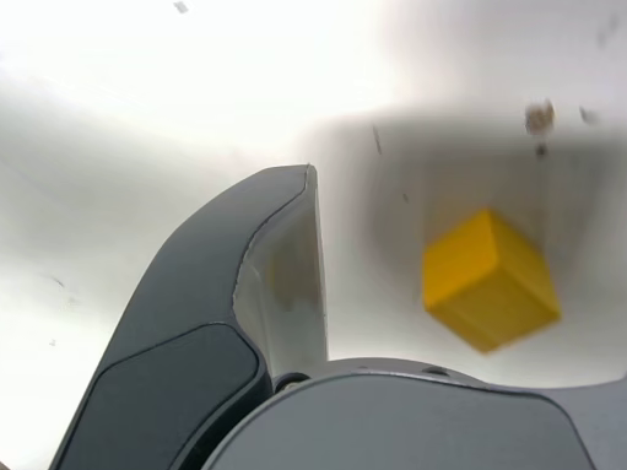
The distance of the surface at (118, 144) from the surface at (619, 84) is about 0.21 m.
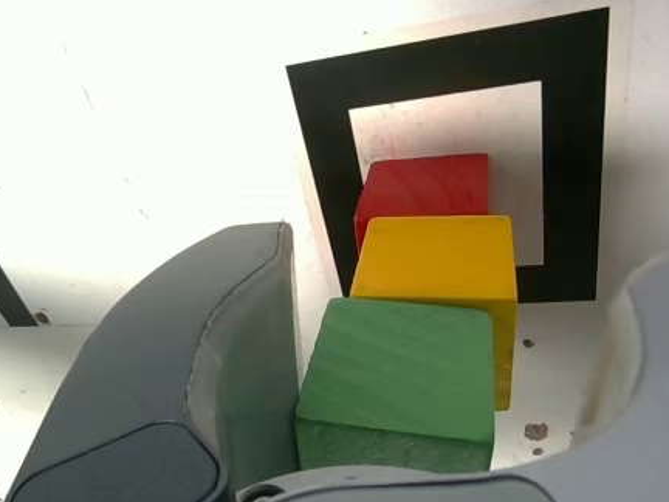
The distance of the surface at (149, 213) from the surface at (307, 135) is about 0.08 m.
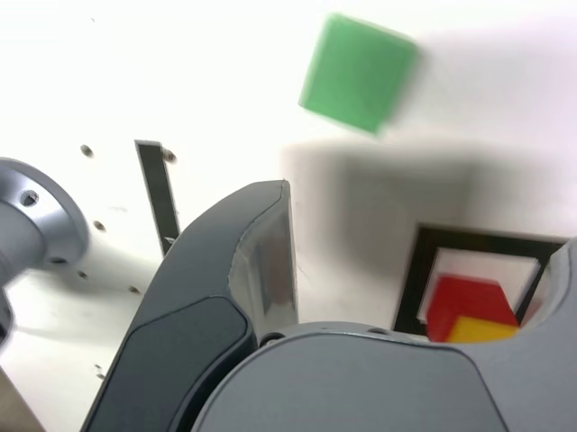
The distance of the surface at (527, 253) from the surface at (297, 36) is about 0.19 m.
